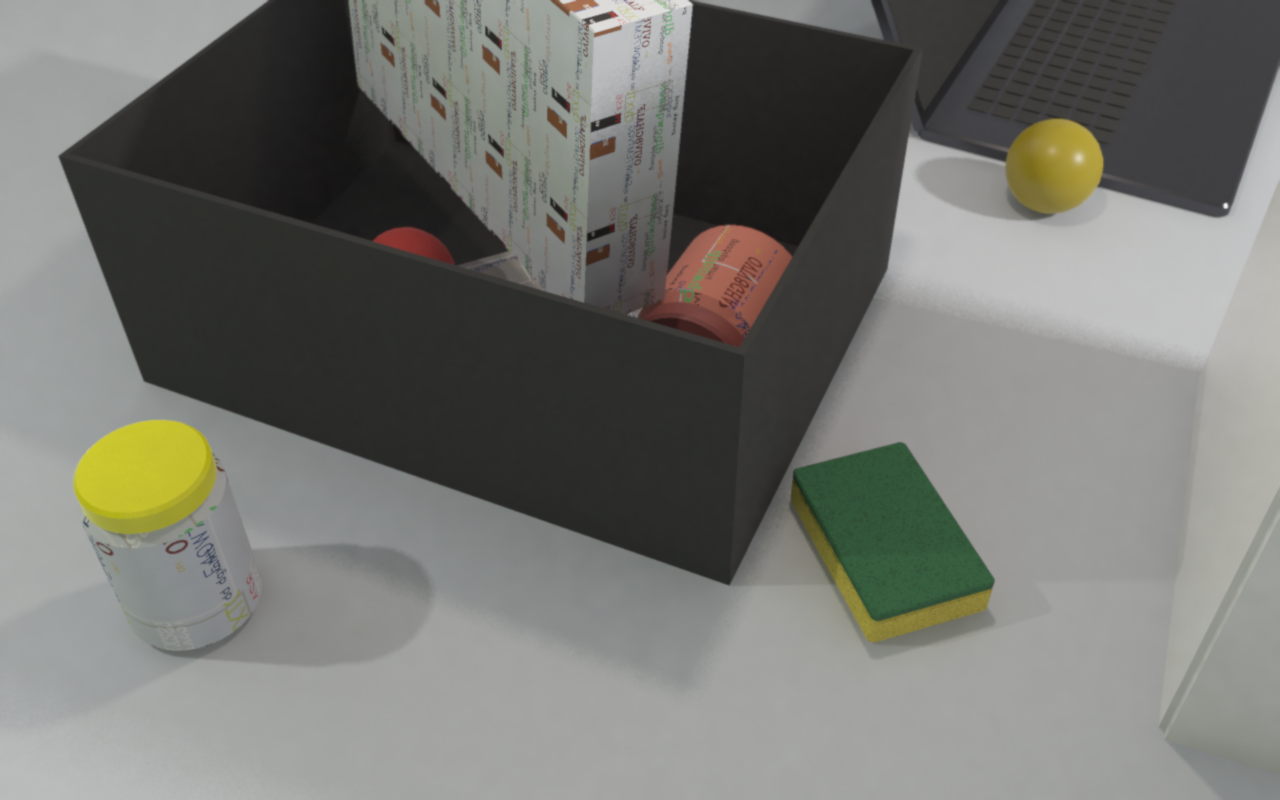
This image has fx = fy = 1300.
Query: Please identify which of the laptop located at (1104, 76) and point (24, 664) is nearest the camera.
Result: Point (24, 664)
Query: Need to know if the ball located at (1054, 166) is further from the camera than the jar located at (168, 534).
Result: Yes
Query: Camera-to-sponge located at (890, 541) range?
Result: About 69.7 cm
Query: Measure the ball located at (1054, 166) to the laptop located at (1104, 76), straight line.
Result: About 20.9 cm
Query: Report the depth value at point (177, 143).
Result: About 78.8 cm
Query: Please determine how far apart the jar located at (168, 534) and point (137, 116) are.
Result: About 27.1 cm
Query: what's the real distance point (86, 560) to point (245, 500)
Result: About 9.1 cm
